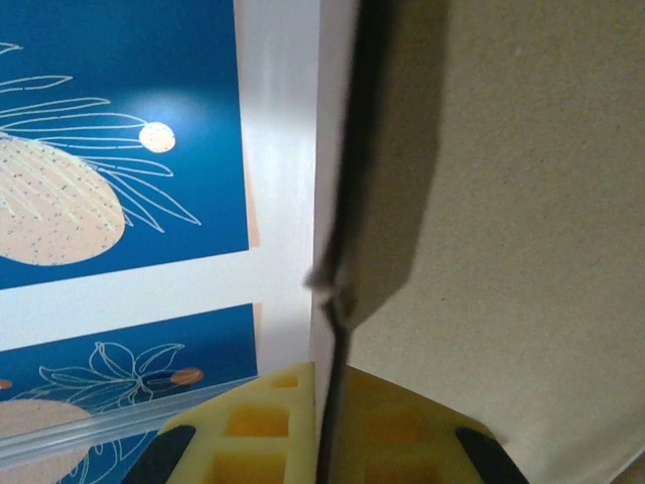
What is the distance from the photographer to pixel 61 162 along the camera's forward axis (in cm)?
40.2

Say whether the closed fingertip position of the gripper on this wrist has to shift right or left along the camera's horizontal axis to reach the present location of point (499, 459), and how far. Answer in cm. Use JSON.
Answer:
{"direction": "right", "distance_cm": 2.4}

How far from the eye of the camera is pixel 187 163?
445 mm

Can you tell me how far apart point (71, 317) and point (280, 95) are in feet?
1.40

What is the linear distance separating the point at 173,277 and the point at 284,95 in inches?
11.91

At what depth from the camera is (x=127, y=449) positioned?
73.7cm

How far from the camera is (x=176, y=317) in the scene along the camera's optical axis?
2.044 feet

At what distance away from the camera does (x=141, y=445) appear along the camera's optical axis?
0.74 m

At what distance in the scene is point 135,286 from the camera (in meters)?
0.55

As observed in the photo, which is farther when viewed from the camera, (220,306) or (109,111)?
(220,306)

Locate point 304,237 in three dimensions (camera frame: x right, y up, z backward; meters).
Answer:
(-0.023, 0.007, -0.584)

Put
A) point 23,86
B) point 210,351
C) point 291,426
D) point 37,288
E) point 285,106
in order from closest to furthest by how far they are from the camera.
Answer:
1. point 291,426
2. point 23,86
3. point 285,106
4. point 37,288
5. point 210,351

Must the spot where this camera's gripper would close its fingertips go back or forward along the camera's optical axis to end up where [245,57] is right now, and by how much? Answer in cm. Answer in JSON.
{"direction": "forward", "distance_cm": 29.0}

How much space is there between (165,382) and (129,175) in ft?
1.52

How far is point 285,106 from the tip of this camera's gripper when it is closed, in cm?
38.5

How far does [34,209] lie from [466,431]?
1.639 ft

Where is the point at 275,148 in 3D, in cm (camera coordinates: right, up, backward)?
(-5.3, 10.9, -46.5)

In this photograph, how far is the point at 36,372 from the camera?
61.4cm

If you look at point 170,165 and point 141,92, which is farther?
point 170,165

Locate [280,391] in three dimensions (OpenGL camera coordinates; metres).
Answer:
(-0.008, -0.029, -0.076)

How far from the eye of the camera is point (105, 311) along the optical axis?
1.860ft

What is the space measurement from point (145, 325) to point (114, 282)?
0.355 ft

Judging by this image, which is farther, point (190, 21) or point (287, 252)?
point (287, 252)

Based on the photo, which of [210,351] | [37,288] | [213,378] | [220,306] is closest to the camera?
[37,288]

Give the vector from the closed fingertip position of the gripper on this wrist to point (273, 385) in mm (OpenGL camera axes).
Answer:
(-11, 5, 15)

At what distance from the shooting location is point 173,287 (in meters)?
0.58

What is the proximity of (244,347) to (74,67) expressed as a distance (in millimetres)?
534
